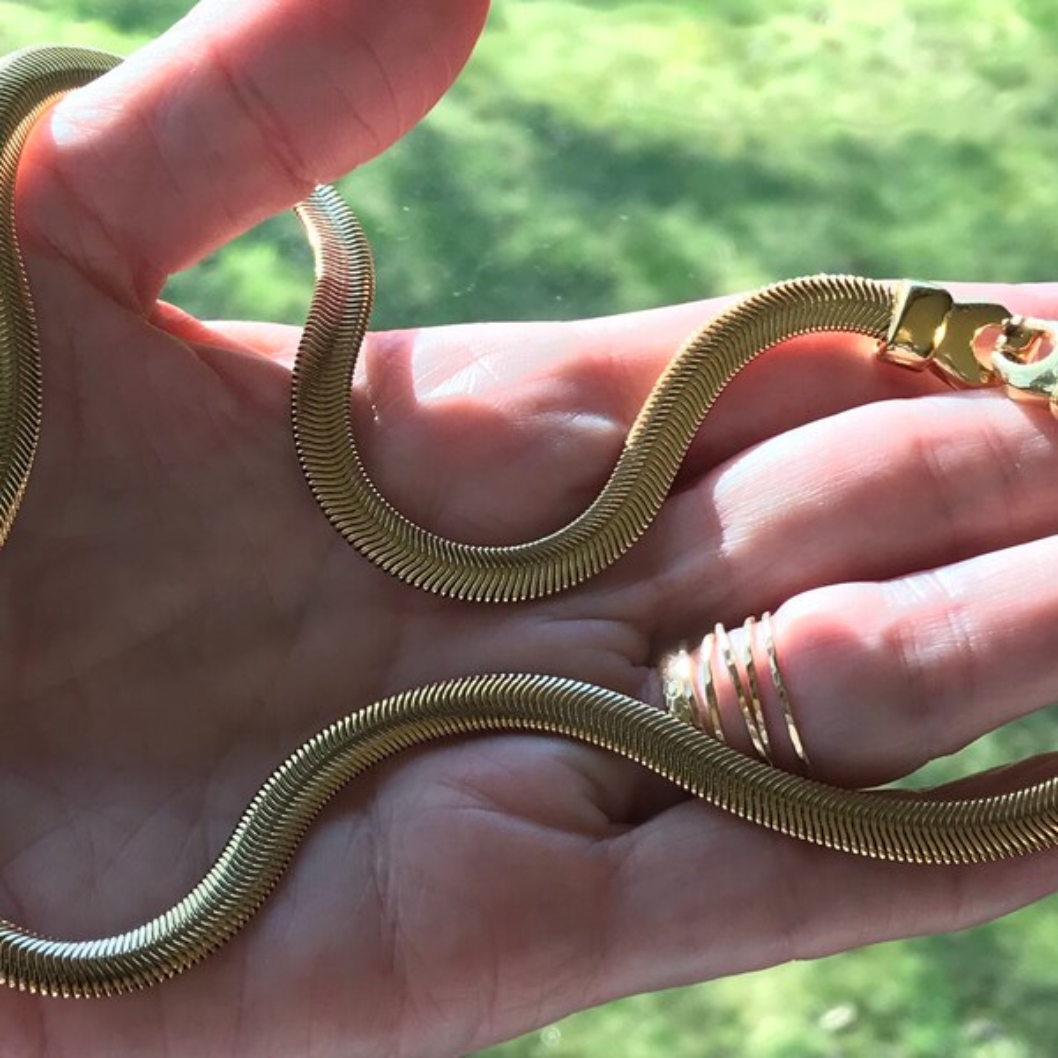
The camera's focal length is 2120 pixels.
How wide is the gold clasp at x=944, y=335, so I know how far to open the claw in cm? 0.8 centimeters.
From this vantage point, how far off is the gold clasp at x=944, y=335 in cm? 22.7 centimeters.
